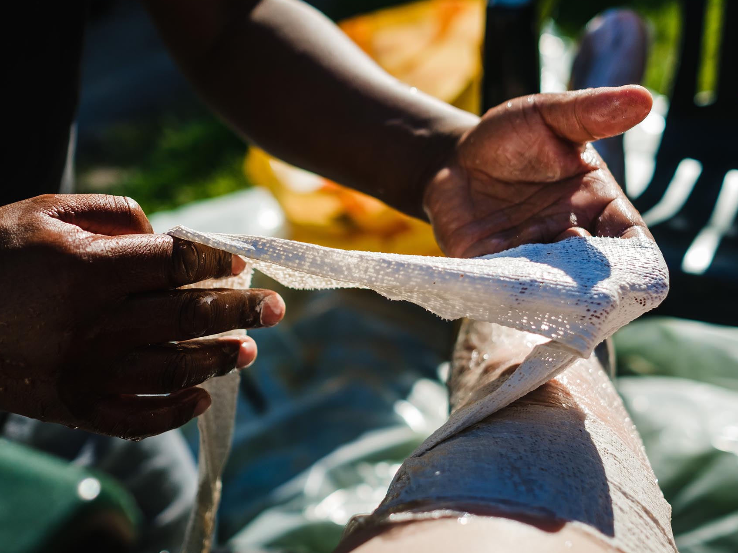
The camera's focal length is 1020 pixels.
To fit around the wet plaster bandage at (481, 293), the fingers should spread 8.7 centimeters.
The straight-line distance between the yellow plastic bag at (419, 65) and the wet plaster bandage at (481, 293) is 83.3 centimeters.
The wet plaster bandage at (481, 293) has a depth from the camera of 56.0 centimeters.
